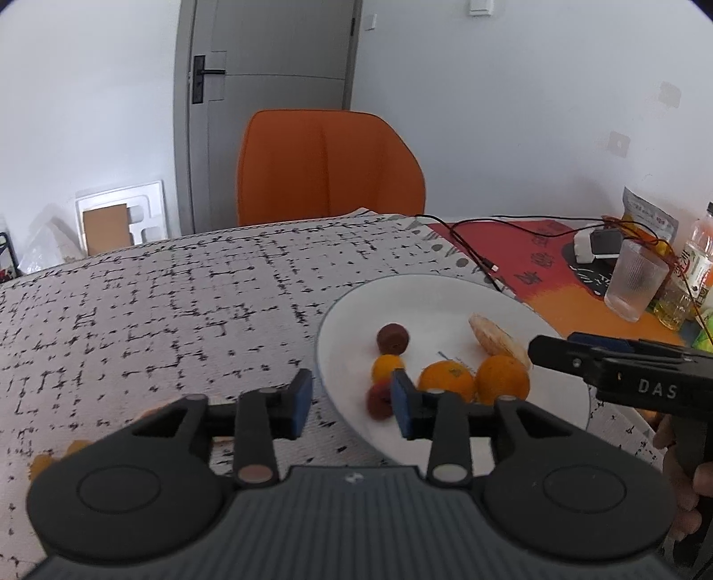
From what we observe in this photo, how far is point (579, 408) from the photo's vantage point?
18.1 cm

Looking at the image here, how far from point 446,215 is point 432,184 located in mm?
131

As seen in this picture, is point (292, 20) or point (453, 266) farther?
point (292, 20)

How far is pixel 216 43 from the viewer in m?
1.04

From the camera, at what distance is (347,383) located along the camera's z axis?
0.20 metres

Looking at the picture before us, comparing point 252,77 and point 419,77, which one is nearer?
point 419,77

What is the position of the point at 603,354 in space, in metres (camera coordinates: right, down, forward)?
(0.130, 0.030, 0.135)

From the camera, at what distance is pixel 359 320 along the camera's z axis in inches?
9.92

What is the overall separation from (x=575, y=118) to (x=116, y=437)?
937mm

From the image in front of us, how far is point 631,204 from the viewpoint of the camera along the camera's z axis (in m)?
0.47

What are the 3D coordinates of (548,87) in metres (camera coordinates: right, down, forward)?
(0.509, -0.548, 0.625)

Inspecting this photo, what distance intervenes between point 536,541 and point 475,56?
3.780 feet

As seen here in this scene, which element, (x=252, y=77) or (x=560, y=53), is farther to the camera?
(x=252, y=77)

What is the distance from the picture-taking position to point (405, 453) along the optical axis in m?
0.16

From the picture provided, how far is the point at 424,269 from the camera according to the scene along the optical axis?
1.258 feet

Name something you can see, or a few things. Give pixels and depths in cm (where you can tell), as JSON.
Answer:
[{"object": "ribbed glass", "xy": [635, 281]}, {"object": "black-and-white patterned cloth", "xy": [178, 290], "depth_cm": 29.4}, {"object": "orange chair", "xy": [330, 165], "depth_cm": 72.0}]

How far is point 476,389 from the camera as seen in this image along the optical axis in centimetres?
20.6

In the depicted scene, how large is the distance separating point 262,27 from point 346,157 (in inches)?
40.81
